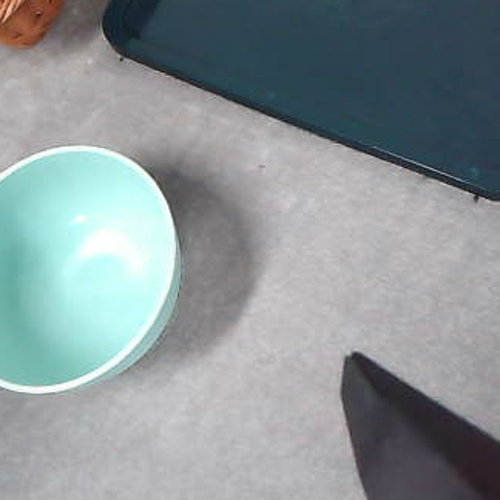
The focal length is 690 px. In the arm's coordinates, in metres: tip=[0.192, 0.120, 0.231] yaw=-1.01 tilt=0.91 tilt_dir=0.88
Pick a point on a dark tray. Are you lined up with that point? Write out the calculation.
Dark tray: at (431, 23)
Where the gripper would land if lowered straight down: (332, 491)
Error right in the picture ≈ 0.074 m
Error up in the picture ≈ 0.220 m
Picture right, in the arm's axes = (cos(yaw), sin(yaw)) = (cos(-1.01), sin(-1.01)) = (0.532, -0.847)
Picture up, in the arm's axes = (-sin(yaw), cos(yaw)) = (0.847, 0.532)
Move = error right · picture right + error up · picture up = 0.074 · (0.532, -0.847) + 0.220 · (0.847, 0.532) = (0.226, 0.054) m
Target = tip + move = (0.192, 0.120) + (0.226, 0.054) = (0.418, 0.174) m
Length of the move = √(0.226² + 0.054²) = 0.232 m
Lined up (within 0.02 m)? 0.232 ≥ 0.02, so no
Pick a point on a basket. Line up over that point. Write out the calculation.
Basket: at (6, 0)
Where the gripper would land if lowered straight down: (332, 491)
Error right in the picture ≈ -0.141 m
Error up in the picture ≈ 0.249 m
Picture right, in the arm's axes = (cos(yaw), sin(yaw)) = (cos(-1.01), sin(-1.01)) = (0.532, -0.847)
Picture up, in the arm's axes = (-sin(yaw), cos(yaw)) = (0.847, 0.532)
Move = error right · picture right + error up · picture up = -0.141 · (0.532, -0.847) + 0.249 · (0.847, 0.532) = (0.136, 0.252) m
Target = tip + move = (0.192, 0.120) + (0.136, 0.252) = (0.328, 0.372) m
Length of the move = √(0.136² + 0.252²) = 0.286 m
Already lined up (within 0.02 m)? 0.286 ≥ 0.02, so no
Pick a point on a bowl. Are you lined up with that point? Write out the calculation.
Bowl: at (60, 278)
Where the gripper would land if lowered straight down: (332, 491)
Error right in the picture ≈ -0.129 m
Error up in the picture ≈ 0.106 m
Picture right, in the arm's axes = (cos(yaw), sin(yaw)) = (cos(-1.01), sin(-1.01)) = (0.532, -0.847)
Picture up, in the arm's axes = (-sin(yaw), cos(yaw)) = (0.847, 0.532)
Move = error right · picture right + error up · picture up = -0.129 · (0.532, -0.847) + 0.106 · (0.847, 0.532) = (0.021, 0.166) m
Target = tip + move = (0.192, 0.120) + (0.021, 0.166) = (0.213, 0.286) m
Length of the move = √(0.021² + 0.166²) = 0.167 m
Lined up (within 0.02 m)? 0.167 ≥ 0.02, so no
